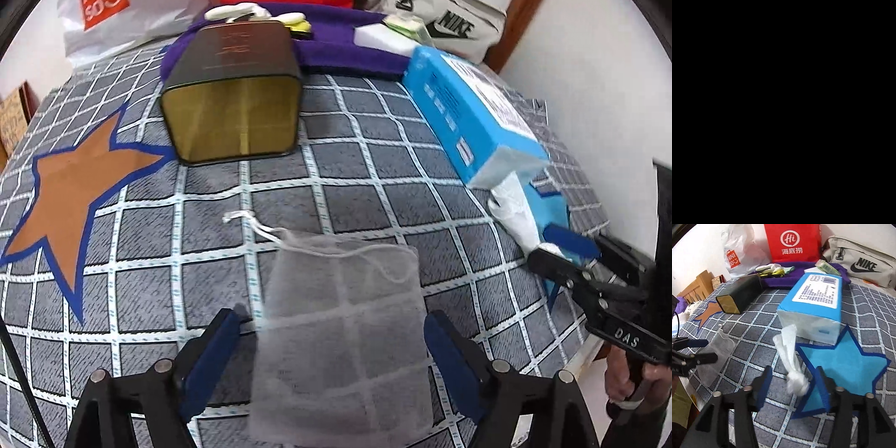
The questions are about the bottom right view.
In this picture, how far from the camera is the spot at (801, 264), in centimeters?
37.7 centimeters.
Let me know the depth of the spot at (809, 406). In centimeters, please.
10.8 centimeters.
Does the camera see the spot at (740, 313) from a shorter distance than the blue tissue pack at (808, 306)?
No.
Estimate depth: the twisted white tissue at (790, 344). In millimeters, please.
132 millimeters.
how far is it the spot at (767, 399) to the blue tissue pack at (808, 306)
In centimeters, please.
13.5 centimeters.
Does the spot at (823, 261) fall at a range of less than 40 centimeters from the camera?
Yes.
